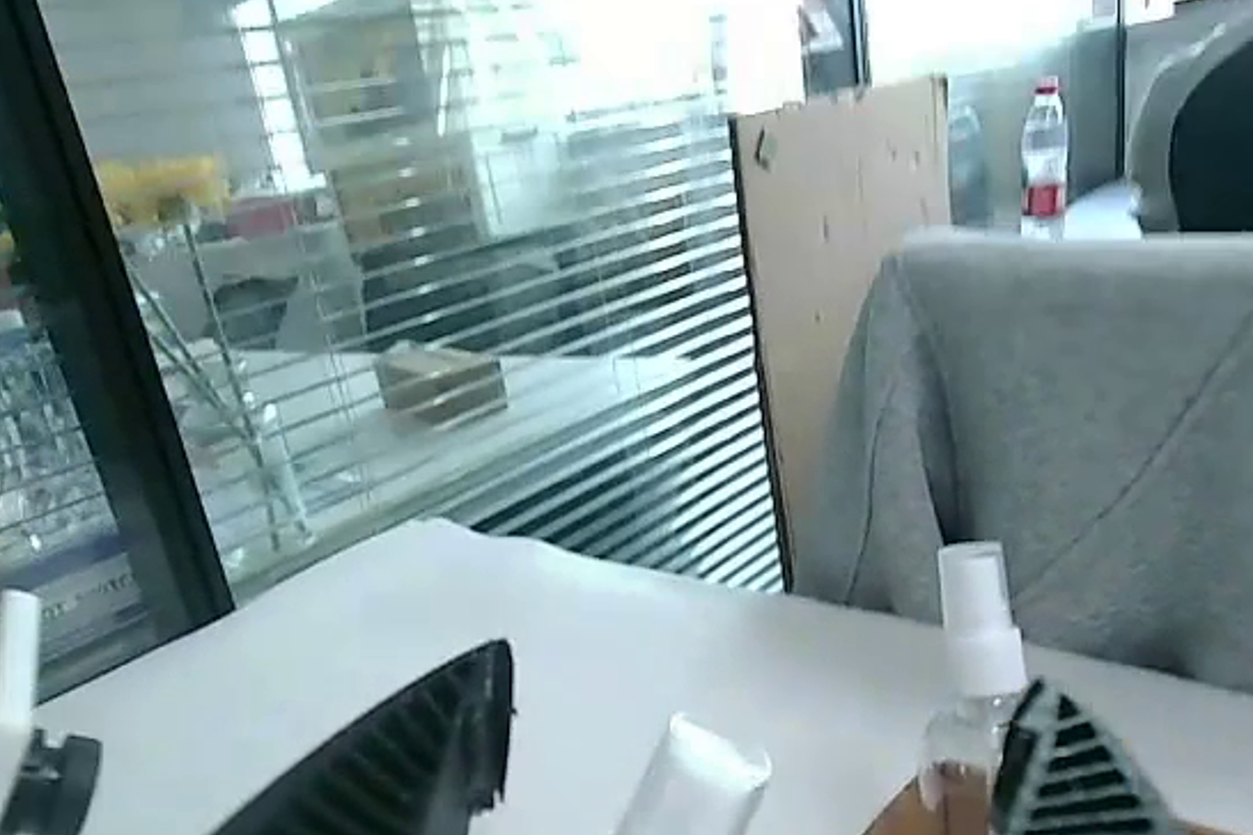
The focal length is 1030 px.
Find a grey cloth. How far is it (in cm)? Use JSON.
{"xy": [1088, 404], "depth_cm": 45.9}
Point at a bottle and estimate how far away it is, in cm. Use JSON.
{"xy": [976, 673], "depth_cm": 32.0}
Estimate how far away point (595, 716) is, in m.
0.520
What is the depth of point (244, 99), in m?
0.811
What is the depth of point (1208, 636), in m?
0.460
